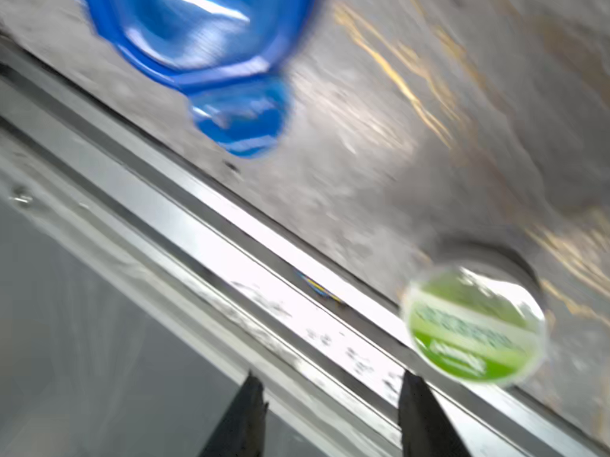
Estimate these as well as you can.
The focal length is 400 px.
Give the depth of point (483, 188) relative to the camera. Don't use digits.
One hundred twenty-four millimetres

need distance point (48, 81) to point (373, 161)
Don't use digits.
One hundred sixty-six millimetres

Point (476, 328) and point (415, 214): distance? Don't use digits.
Forty millimetres

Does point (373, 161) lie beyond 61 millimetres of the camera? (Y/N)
Y

